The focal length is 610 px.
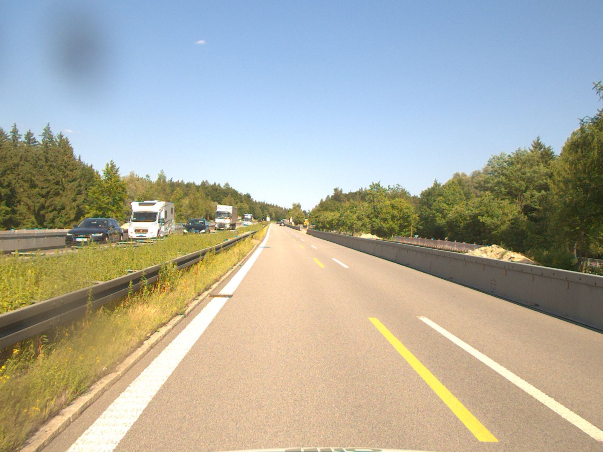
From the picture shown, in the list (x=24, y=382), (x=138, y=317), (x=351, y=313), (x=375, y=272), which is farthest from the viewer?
(x=375, y=272)

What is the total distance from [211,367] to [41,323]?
5.81 ft

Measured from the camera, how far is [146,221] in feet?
142

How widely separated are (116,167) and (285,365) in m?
70.5

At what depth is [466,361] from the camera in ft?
22.7

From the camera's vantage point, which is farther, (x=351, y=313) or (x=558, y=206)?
(x=558, y=206)

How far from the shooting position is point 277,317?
33.3 feet

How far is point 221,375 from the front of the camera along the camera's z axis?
622 centimetres

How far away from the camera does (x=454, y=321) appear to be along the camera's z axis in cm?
988

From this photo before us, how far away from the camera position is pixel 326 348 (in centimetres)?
761

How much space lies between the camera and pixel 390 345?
7870mm

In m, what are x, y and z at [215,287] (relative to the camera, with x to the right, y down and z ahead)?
(-2.03, 1.39, 14.36)

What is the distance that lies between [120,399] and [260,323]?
4305 millimetres

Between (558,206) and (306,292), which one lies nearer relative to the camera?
(306,292)

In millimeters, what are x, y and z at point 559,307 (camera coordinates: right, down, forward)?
(4619, 1399, 10905)

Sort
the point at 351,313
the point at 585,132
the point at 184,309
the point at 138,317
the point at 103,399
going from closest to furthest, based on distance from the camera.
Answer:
the point at 103,399, the point at 138,317, the point at 184,309, the point at 351,313, the point at 585,132

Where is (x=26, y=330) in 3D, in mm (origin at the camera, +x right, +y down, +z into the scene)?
(-2477, 903, 5488)

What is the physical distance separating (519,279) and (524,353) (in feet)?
18.3

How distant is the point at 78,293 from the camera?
6.77 meters

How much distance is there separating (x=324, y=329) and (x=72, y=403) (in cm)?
459

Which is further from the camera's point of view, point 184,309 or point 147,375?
point 184,309

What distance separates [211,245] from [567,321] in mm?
13036

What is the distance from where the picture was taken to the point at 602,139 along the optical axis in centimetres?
2259
